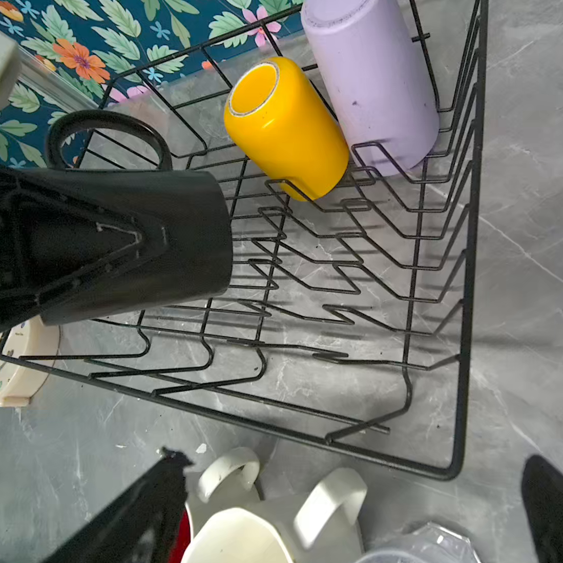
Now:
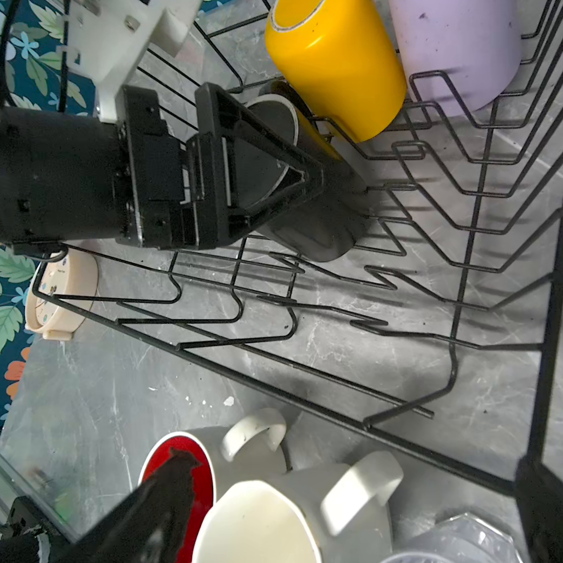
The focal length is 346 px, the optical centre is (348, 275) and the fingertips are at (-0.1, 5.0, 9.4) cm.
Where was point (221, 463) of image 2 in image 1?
[198, 505]
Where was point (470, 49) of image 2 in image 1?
[396, 125]
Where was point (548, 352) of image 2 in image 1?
[464, 359]
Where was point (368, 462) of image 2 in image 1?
[333, 477]
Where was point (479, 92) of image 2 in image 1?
[409, 156]
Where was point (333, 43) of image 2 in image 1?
[283, 124]
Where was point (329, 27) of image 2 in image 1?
[278, 113]
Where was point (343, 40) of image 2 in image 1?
[292, 122]
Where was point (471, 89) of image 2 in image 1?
[402, 153]
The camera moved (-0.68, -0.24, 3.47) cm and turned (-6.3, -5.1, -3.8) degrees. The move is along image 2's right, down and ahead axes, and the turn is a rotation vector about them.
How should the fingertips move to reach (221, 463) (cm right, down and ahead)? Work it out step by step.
Same point in image 1: (198, 505)
Lens distortion: small, but non-square pixels can throw off triangulation
Depth by eye ~ 24.2 cm
Right of the camera ~ -8.9 cm
Down from the camera ~ 12.4 cm
From the fingertips = (right, down, depth) - fingertips = (-8.9, 12.4, 24.2) - (-0.1, 5.0, 9.4) = (-8.8, 7.4, 14.8) cm
Is that point where the fingertips would close? no
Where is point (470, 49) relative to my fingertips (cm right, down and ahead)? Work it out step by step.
Same point in image 1: (396, 125)
Lens distortion: small, but non-square pixels can throw off triangulation
Depth by eye ~ 22.1 cm
Right of the camera ~ 7.7 cm
Down from the camera ~ -13.5 cm
From the fingertips = (right, down, depth) - fingertips = (7.7, -13.5, 22.1) - (-0.1, 5.0, 9.4) = (7.8, -18.5, 12.7) cm
Is that point where the fingertips would close? no
